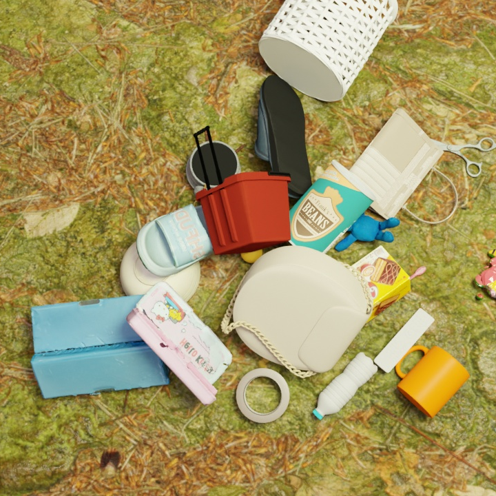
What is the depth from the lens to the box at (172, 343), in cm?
107.3
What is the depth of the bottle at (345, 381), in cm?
110.2
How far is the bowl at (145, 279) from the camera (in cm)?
114.7
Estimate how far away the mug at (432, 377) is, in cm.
108.9
